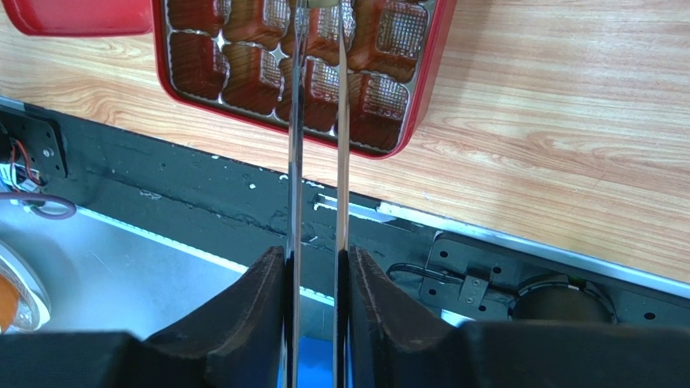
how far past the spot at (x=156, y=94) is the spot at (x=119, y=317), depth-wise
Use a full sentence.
Along the optical axis, the spot at (x=119, y=317) is offset behind the spot at (x=156, y=94) by 20 centimeters.

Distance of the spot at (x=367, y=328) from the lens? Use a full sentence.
Measured from the camera, the spot at (x=367, y=328) is 7 centimeters away.

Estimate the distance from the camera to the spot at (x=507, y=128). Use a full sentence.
The spot at (x=507, y=128) appears at a camera distance of 29 centimeters.

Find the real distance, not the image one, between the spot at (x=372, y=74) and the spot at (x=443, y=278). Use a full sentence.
In the real scene, the spot at (x=372, y=74) and the spot at (x=443, y=278) are separated by 17 centimeters, point to point.

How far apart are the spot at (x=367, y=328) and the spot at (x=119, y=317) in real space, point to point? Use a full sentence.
The actual distance between the spot at (x=367, y=328) and the spot at (x=119, y=317) is close to 62 centimeters.

